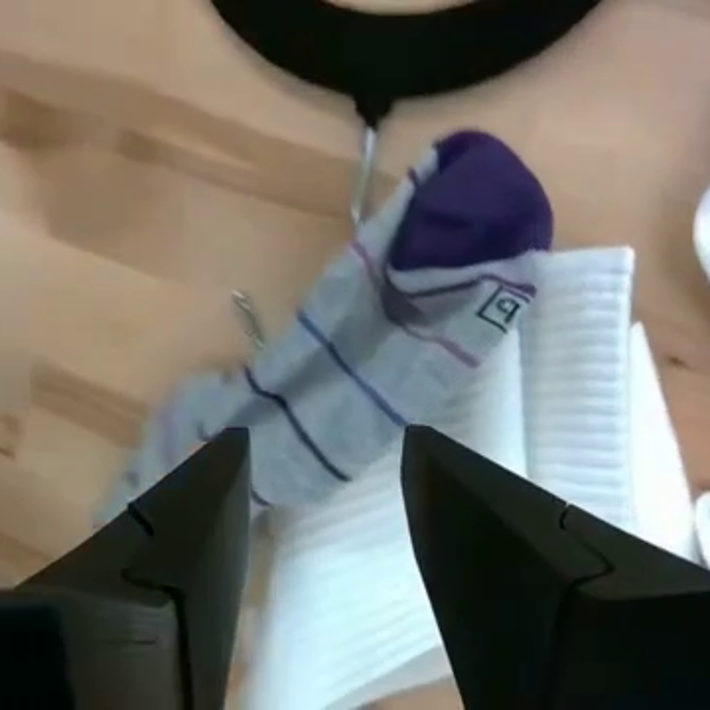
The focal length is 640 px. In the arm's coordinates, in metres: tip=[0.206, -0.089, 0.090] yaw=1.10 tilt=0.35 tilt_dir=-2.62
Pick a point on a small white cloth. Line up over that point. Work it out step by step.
Small white cloth: at (561, 413)
Going straight down, the gripper lands at: (385, 392)
Gap right in the image ~ 0.044 m
Gap up in the image ~ -0.005 m
Image right, in the arm's axes = (cos(yaw), sin(yaw)) = (cos(1.10), sin(1.10)) = (0.454, 0.891)
Image up, in the arm's axes = (-sin(yaw), cos(yaw)) = (-0.891, 0.454)
Move = gap right * image right + gap up * image up = 0.044 * (0.454, 0.891) + (-0.005) * (-0.891, 0.454) = (0.024, 0.037) m
Goal = tip + move = (0.206, -0.089) + (0.024, 0.037) = (0.230, -0.052) m
Distance to move = sqrt(0.024**2 + 0.037**2) = 0.044 m
Lined up already (within 0.02 m)? 0.044 >= 0.02, so no
